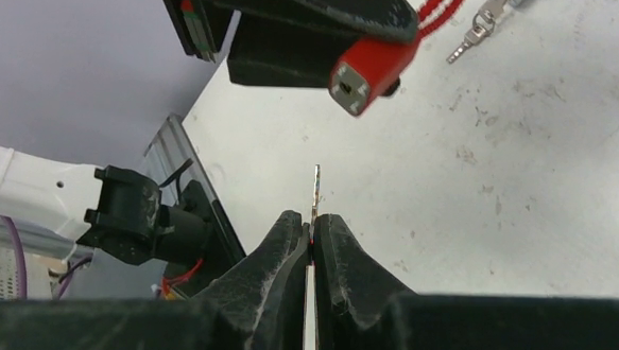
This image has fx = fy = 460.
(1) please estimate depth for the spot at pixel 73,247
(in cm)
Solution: Around 80 cm.
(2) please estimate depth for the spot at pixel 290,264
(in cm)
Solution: Approximately 10 cm.
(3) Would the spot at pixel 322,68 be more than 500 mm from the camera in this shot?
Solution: no
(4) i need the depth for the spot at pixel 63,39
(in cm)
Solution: Around 65 cm.
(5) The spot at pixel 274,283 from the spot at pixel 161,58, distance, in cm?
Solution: I'd say 70 cm.
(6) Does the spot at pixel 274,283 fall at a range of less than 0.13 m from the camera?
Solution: yes
